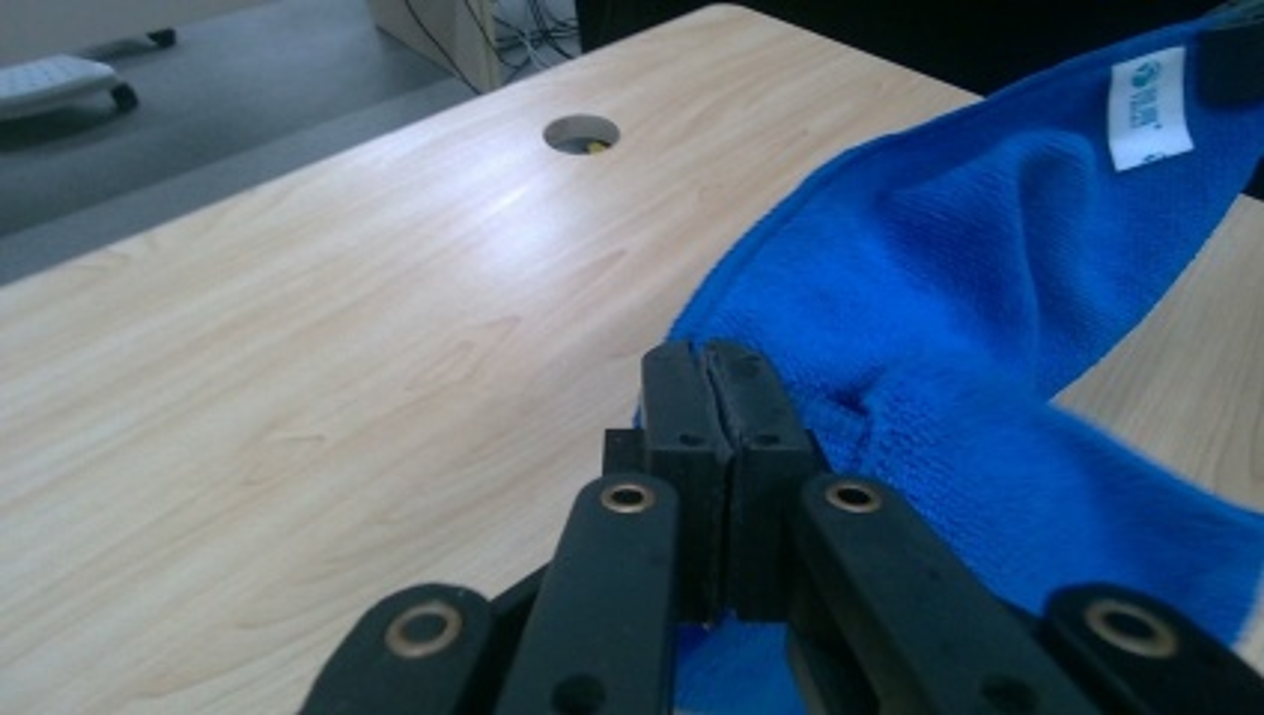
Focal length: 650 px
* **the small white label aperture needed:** 2.2 centimeters
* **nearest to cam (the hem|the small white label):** The hem
